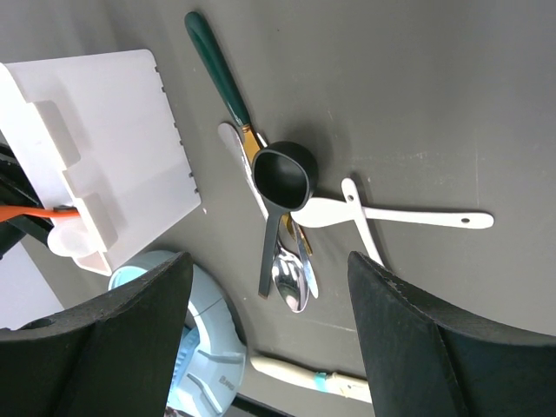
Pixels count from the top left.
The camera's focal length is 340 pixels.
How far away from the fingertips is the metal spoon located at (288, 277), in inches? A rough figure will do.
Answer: 6 inches
